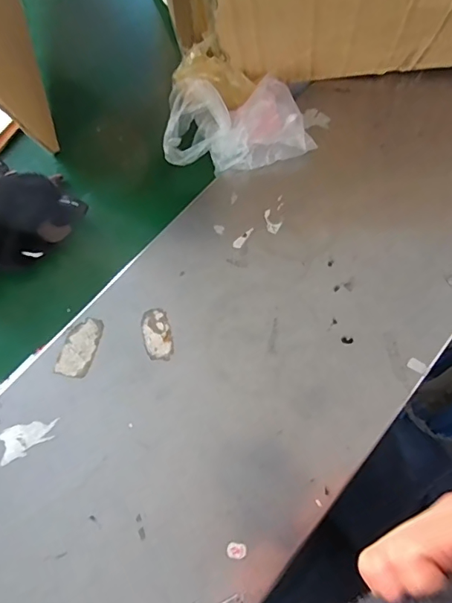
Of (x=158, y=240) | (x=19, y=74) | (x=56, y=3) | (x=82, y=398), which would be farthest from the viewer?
(x=56, y=3)

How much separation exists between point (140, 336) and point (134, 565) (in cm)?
15.9

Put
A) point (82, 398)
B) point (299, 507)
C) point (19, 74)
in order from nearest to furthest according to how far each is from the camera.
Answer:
point (299, 507)
point (82, 398)
point (19, 74)

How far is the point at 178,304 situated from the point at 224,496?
149mm

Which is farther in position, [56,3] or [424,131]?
[56,3]

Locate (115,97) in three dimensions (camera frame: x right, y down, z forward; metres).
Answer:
(-0.117, -0.216, 0.483)

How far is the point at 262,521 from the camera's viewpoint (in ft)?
1.032

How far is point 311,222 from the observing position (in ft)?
1.289

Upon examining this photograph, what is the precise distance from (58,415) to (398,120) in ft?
1.302

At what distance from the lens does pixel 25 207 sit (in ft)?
1.308

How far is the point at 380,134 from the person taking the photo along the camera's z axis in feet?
1.402

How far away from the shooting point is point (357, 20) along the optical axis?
0.347 meters

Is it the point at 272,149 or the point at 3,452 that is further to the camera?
the point at 272,149

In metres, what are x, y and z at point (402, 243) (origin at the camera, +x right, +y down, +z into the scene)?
(0.148, -0.049, 0.383)

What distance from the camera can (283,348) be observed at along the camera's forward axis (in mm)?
355

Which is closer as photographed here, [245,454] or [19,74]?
[245,454]

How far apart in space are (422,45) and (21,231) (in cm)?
37.8

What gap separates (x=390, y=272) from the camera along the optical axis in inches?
14.81

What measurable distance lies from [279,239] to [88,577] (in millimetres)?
286

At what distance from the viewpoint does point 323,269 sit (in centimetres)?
37.9

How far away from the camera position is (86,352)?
1.183ft

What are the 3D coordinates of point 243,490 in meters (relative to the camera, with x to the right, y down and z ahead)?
(0.012, 0.134, 0.322)

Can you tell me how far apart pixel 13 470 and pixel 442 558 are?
0.283 meters
